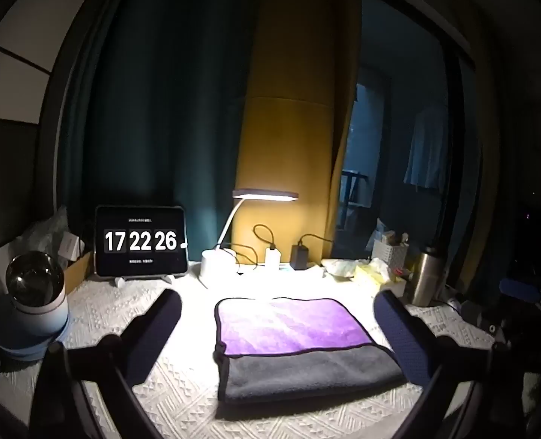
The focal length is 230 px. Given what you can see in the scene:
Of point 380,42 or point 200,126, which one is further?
point 380,42

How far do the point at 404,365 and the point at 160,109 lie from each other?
69.9 cm

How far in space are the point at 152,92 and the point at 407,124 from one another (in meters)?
2.291

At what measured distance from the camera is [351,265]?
65.0 centimetres

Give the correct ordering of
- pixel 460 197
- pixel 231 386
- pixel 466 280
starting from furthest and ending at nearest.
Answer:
pixel 460 197
pixel 466 280
pixel 231 386

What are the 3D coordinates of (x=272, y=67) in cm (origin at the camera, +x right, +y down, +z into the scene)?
(0.2, -42.3, 53.8)

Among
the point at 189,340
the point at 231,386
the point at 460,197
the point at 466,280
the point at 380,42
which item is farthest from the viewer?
the point at 380,42

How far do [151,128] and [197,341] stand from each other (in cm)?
54.5

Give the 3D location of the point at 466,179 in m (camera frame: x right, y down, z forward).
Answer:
(1.141, -0.246, 0.969)

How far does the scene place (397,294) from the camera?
0.521 m

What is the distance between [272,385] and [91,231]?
22.01 inches

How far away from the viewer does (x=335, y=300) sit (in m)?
0.546

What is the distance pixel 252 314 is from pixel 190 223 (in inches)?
12.45

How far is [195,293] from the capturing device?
0.505 metres

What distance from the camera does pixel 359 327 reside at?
42.7 cm

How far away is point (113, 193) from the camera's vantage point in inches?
21.19

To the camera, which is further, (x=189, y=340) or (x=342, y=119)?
(x=342, y=119)

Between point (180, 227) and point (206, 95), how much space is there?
36.9 centimetres

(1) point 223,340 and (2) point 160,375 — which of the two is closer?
(2) point 160,375

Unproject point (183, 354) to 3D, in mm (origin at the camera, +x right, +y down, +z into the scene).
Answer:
(-145, 220, 311)

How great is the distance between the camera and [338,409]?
0.231 meters

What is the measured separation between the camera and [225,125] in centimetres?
59.9

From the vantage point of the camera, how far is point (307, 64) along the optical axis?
536 mm
